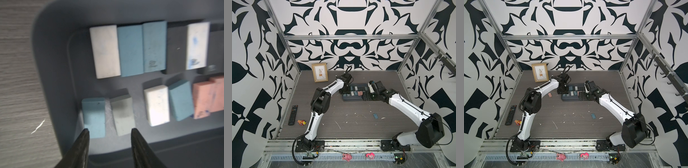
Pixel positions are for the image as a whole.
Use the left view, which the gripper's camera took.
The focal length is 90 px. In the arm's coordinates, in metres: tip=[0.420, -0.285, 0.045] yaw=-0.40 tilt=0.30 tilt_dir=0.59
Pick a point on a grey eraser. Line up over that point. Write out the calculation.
Grey eraser: pixel (122, 115)
Where the gripper would land: (106, 124)
Offset right in the image ≈ 0.021 m
Offset up in the image ≈ 0.008 m
Image right, in the arm's axes = (cos(yaw), sin(yaw)) = (cos(-0.40), sin(-0.40)) = (0.921, -0.389)
Image up, in the arm's axes = (-sin(yaw), cos(yaw)) = (0.389, 0.921)
Move = offset right × image right + offset up × image up = 0.021 × (0.921, -0.389) + 0.008 × (0.389, 0.921) = (0.022, -0.001) m
New position = tip + move = (0.420, -0.285) + (0.022, -0.001) = (0.442, -0.286) m
Distance to move = √(0.022² + (-0.001)²) = 0.022 m
Lined up to begin with (within 0.02 m)? 0.022 ≥ 0.02, so no
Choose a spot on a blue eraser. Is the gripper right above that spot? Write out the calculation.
Blue eraser: pixel (93, 117)
Where the gripper would land: (106, 124)
Offset right in the image ≈ -0.014 m
Offset up in the image ≈ 0.010 m
Image right, in the arm's axes = (cos(yaw), sin(yaw)) = (cos(-0.40), sin(-0.40)) = (0.921, -0.389)
Image up, in the arm's axes = (-sin(yaw), cos(yaw)) = (0.389, 0.921)
Move = offset right × image right + offset up × image up = -0.014 × (0.921, -0.389) + 0.010 × (0.389, 0.921) = (-0.009, 0.015) m
New position = tip + move = (0.420, -0.285) + (-0.009, 0.015) = (0.411, -0.270) m
Distance to move = √((-0.009)² + 0.015²) = 0.017 m
Lined up (within 0.02 m)? 0.017 < 0.02, so yes
